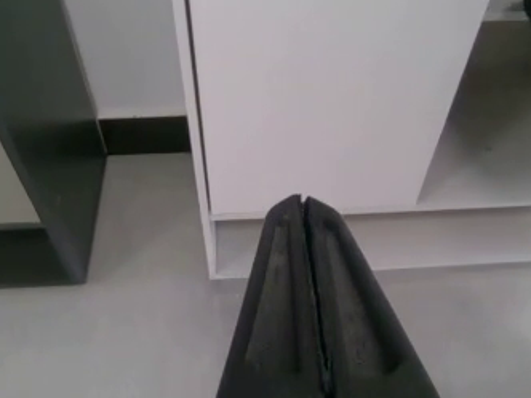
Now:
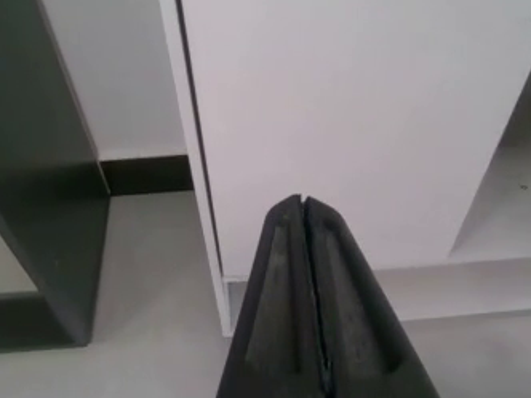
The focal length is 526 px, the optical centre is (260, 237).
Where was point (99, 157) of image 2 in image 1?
[99, 115]
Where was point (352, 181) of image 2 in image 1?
[330, 120]
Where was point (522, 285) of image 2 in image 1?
[486, 241]
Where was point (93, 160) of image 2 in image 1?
[93, 118]
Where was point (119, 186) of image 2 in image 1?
[115, 145]
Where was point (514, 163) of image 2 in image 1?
[480, 127]
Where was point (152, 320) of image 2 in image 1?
[144, 265]
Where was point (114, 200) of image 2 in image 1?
[110, 159]
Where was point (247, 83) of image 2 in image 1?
[238, 19]
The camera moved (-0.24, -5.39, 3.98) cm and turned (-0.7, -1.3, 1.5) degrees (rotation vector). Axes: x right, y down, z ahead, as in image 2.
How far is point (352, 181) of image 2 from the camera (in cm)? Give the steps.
Match in image 1: (330, 120)
Lens distortion: small
With the camera's turn undone = (330, 120) rotated by (0.7, 1.3, -1.5) degrees = (339, 111)
Shift in y = 111 - 181 = -70 px
Pixels from centre = 111 - 237 = -126 px
Depth = (focal length · move down - pixels from centre · move ahead) / shift = (526 · (-5.39) - (-126) · 3.98) / (-70) = (-2835.14 - (-501.48)) / (-70) = -2333.66 / (-70) = 33.3 cm
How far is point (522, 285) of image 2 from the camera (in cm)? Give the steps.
Match in image 1: (486, 241)
Lens distortion: small
With the camera's turn undone = (486, 241) rotated by (0.7, 1.3, -1.5) degrees = (500, 228)
Shift in y = 228 - 285 = -57 px
Pixels from centre = 228 - 237 = -9 px
Depth = (focal length · move down - pixels from centre · move ahead) / shift = (526 · (-5.39) - (-9) · 3.98) / (-57) = (-2835.14 - (-35.82)) / (-57) = -2799.32 / (-57) = 49.1 cm
